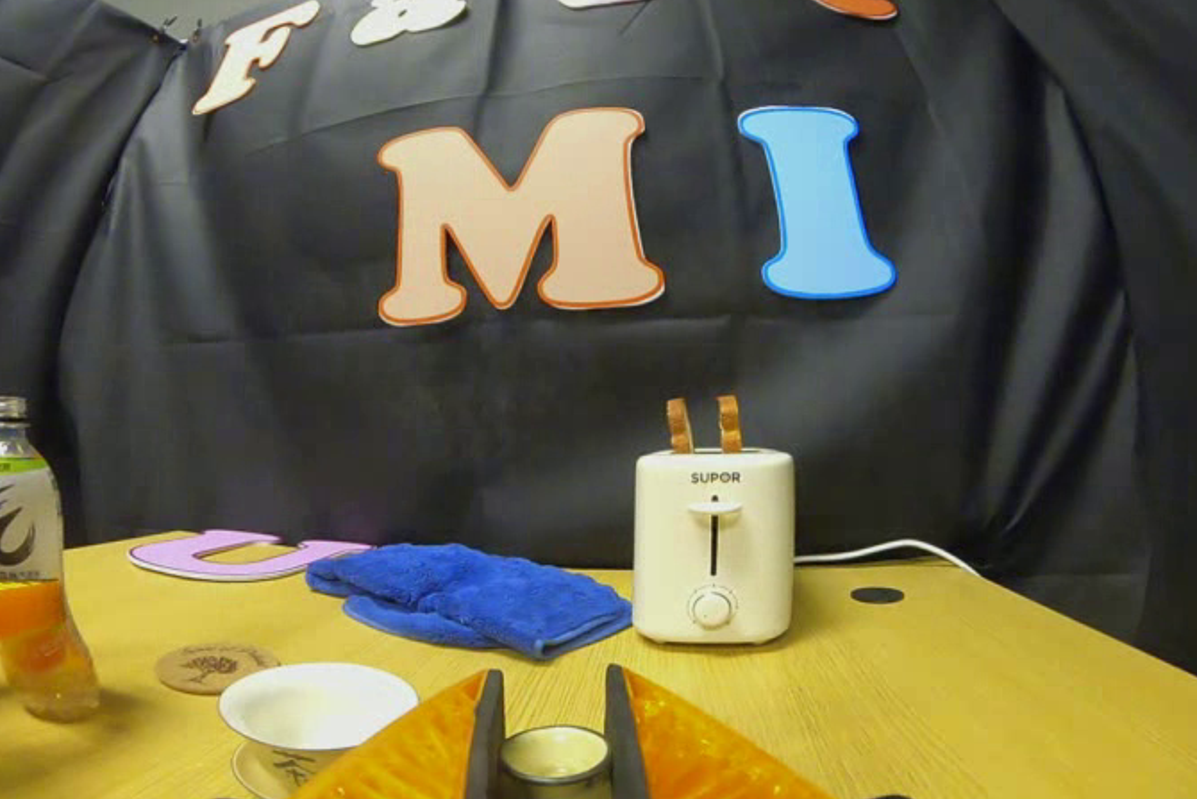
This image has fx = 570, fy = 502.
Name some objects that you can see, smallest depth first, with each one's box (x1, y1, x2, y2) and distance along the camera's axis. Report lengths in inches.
- white bowl: [218, 661, 418, 785]; 8.5 in
- round wooden coaster: [155, 643, 279, 695]; 12.9 in
- white toaster: [631, 449, 795, 645]; 16.4 in
- blue towel: [306, 543, 631, 660]; 20.1 in
- blue letter I: [738, 107, 895, 299]; 24.5 in
- orange letter M: [377, 107, 665, 325]; 27.1 in

